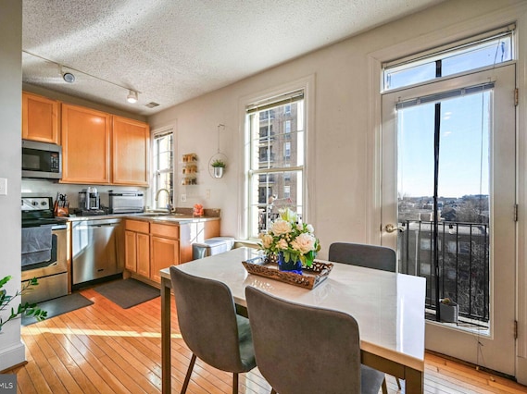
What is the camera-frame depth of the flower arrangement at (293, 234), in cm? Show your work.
Edge pixels: (269, 225), (315, 259)
Real size across the line of sight ≈ 28.3 cm
Size in the image = √((315 - 269)² + (259 - 225)²) = 57 px
Focal length ≈ 250 px
Depth = focal length × real size / size in the image = 250 × 28.3 / 57 = 124.1 cm
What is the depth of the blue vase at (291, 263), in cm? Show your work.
Edge pixels: (278, 263), (301, 263)
Real size across the line of sight ≈ 12.2 cm
Size in the image = 301 - 278 = 23 px
Depth = focal length × real size / size in the image = 250 × 12.2 / 23 = 132.6 cm
